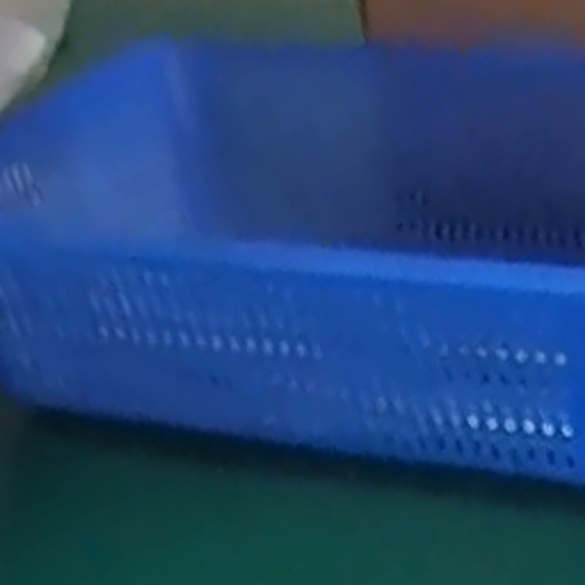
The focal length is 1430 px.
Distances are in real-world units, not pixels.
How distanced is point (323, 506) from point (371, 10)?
0.383 m

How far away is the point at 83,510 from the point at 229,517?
6.0 centimetres

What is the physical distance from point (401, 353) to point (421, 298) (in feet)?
0.154

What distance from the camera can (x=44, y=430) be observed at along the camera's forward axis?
1.980 ft

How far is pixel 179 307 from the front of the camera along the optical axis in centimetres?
57.4

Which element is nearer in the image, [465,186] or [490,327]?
[490,327]

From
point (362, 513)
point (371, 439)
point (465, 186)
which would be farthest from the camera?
point (465, 186)

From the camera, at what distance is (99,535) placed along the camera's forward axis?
0.560 meters

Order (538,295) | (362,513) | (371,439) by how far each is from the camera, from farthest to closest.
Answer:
(371,439) > (362,513) > (538,295)

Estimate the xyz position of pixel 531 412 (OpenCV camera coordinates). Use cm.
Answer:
(9.2, 4.6, 54.4)

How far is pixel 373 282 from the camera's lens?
19.99 inches

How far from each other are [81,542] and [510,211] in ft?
0.922

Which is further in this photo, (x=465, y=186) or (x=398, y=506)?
(x=465, y=186)

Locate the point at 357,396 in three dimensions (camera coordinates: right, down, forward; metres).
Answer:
(0.026, 0.042, 0.581)

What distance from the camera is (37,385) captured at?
0.633 metres

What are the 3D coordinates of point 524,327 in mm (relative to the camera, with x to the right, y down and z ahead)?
(82, 12, 502)

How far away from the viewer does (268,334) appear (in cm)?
59.7

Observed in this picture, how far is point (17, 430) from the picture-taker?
597mm

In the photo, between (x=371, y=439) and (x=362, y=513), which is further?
(x=371, y=439)

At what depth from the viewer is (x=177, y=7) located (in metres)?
1.065

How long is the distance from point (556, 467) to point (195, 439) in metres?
0.149

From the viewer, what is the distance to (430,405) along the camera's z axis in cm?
56.5

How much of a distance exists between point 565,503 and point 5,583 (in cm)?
21.5
